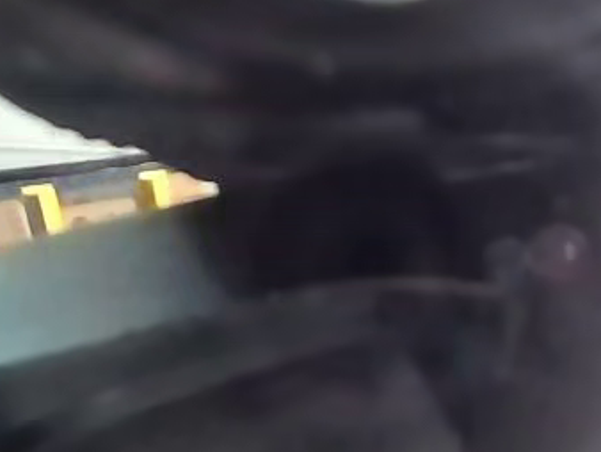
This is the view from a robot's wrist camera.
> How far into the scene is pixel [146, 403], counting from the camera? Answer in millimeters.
59 mm
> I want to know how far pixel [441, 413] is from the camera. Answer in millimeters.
60 mm
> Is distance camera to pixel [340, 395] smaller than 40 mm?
no
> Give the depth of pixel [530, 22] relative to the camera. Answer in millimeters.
46 mm
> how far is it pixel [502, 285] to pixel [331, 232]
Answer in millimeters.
20 mm
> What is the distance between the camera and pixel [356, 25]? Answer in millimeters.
48 mm
